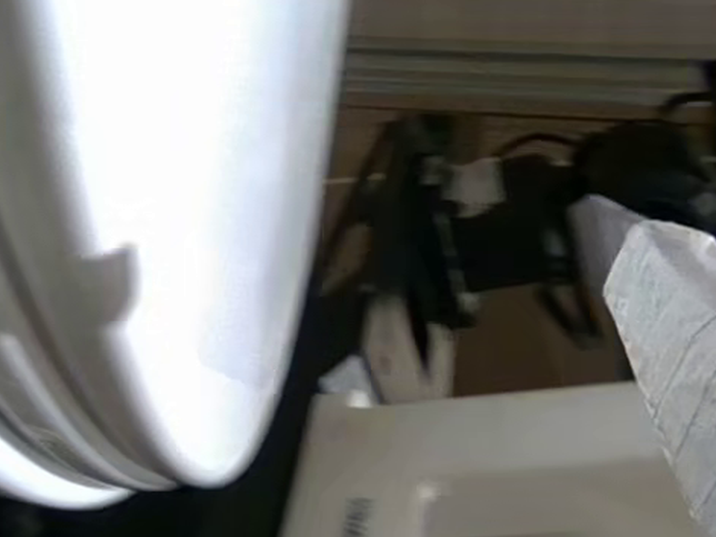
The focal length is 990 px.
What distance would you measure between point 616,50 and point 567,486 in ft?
3.416

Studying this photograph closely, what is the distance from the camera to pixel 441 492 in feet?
1.341

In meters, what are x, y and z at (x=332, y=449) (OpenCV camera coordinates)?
(-0.013, 0.078, 0.429)

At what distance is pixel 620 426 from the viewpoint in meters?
0.422

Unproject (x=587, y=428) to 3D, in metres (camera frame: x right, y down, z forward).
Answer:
(0.089, 0.065, 0.424)

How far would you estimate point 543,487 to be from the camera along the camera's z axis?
1.352ft

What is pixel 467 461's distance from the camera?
41.5cm

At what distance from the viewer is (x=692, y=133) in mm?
687

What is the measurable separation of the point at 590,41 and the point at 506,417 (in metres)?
1.029

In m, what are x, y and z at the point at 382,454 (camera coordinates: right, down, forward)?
(0.008, 0.077, 0.421)

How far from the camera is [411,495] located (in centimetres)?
40.1

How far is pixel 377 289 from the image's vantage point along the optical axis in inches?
22.41

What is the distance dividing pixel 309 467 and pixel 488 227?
0.297 meters

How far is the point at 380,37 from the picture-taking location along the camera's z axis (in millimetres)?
1437

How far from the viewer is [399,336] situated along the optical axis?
1.917 ft
